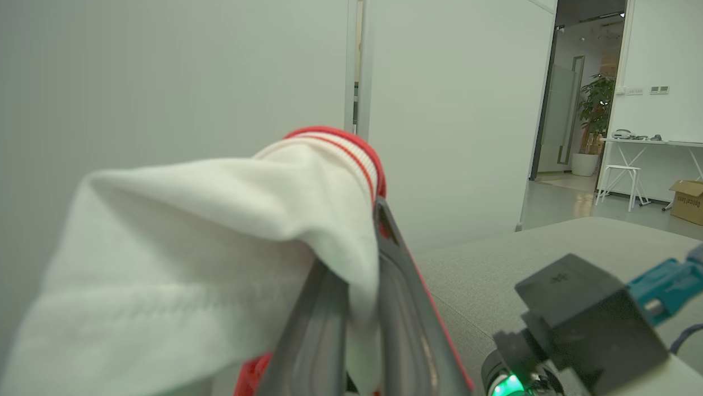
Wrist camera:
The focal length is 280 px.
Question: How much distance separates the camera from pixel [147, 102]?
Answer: about 564 millimeters

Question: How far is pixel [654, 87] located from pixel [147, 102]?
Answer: about 4265 millimeters

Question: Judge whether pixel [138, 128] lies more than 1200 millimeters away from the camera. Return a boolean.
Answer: false

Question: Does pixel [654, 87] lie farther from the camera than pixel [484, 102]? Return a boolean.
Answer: true

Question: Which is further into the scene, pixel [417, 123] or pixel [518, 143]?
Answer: pixel [518, 143]

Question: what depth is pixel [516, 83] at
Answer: about 1137 millimeters

